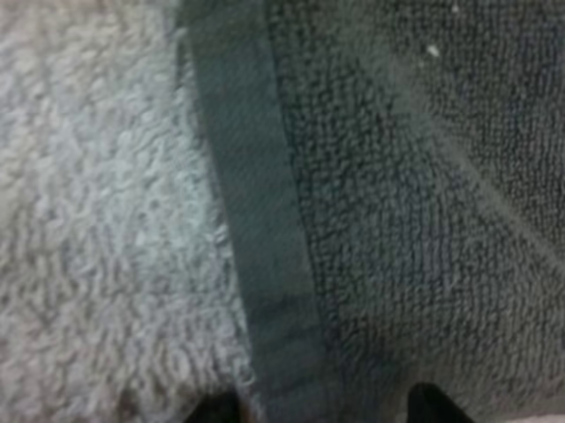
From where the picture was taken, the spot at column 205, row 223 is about 95 mm away.
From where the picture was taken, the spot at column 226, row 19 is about 92 mm away.
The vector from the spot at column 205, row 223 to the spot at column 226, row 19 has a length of 35 mm.
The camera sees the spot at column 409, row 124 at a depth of 103 mm.
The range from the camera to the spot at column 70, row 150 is 87 mm.
